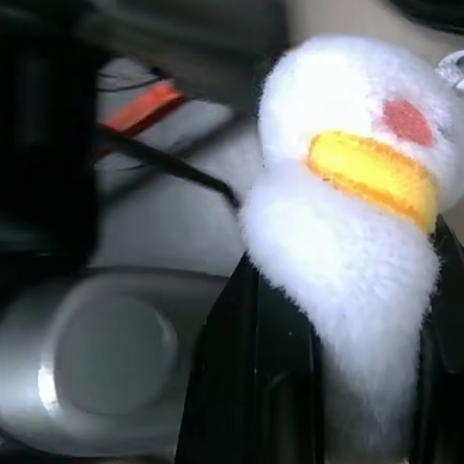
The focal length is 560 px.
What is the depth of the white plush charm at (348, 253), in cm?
6.8
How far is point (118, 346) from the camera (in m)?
0.271
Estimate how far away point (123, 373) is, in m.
0.268
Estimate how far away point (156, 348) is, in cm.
28.3
